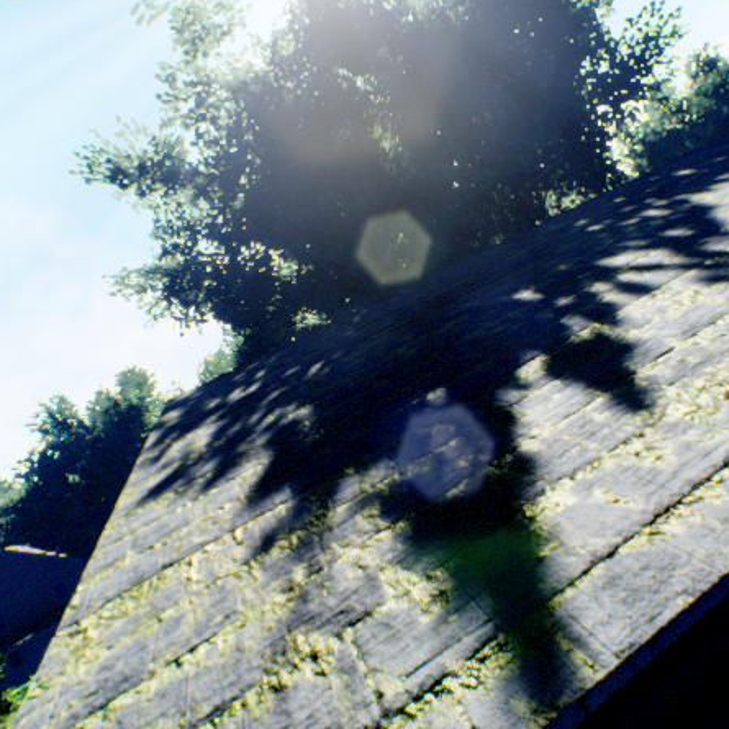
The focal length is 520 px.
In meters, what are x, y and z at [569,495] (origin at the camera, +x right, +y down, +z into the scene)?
(0.65, 0.41, 1.61)

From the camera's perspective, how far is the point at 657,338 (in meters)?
2.36

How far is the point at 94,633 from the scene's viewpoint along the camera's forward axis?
2216mm

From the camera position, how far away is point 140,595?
234cm

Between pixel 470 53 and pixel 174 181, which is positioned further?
pixel 174 181

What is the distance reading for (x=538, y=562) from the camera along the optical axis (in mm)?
1414

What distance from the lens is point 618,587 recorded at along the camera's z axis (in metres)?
1.22

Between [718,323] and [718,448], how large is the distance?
102 centimetres

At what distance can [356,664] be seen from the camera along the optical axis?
1.40 meters

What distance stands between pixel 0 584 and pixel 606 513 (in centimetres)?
6612

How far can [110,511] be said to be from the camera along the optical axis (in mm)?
61283

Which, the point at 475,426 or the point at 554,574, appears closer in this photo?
the point at 554,574

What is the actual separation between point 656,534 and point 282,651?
109 centimetres

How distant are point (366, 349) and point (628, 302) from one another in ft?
8.38

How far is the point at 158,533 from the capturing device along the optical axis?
292 centimetres

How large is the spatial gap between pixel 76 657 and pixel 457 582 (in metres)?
1.51

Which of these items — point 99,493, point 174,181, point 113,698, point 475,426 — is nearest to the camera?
point 113,698

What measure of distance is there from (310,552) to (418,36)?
2081 cm

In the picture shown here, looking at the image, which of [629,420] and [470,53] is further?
[470,53]

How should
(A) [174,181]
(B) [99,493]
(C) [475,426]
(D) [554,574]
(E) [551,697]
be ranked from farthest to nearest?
(B) [99,493], (A) [174,181], (C) [475,426], (D) [554,574], (E) [551,697]

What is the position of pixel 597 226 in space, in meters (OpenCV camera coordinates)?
(2.79, -1.65, 5.94)

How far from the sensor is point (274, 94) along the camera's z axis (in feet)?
71.7

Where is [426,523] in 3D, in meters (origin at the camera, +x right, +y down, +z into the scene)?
(0.22, 0.55, 1.84)
